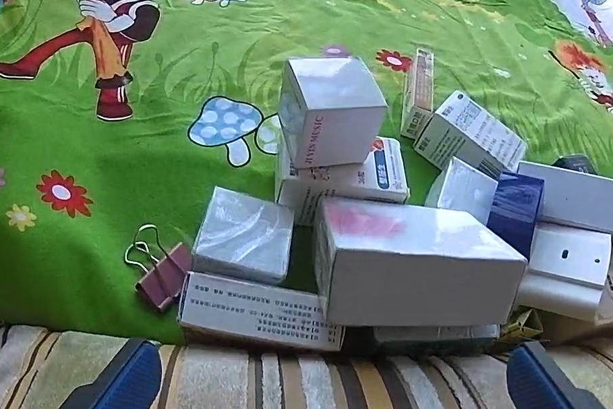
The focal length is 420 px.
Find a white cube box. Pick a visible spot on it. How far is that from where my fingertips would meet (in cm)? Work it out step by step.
Where the fingertips would meet: pixel (332, 329), depth ≈ 13.1 cm
White cube box: pixel (333, 109), depth ≈ 18.3 cm
Forward = object depth - fingertip depth = 18.3 - 13.1 = 5.2 cm
Right of the fingertips ≈ 0.0 cm
Down from the fingertips ≈ -8.5 cm
Straight-line distance = √(forward² + right² + down²) = √(5.2² + 0.0² + (-8.5)²) = 10.0 cm
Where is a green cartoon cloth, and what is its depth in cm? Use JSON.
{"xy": [70, 173], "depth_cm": 21.2}
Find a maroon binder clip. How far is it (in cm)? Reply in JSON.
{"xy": [161, 270], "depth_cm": 19.7}
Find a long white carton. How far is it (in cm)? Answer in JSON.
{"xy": [415, 266], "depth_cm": 16.5}
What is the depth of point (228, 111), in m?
0.28
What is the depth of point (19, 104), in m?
0.20
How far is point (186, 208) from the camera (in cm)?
22.9
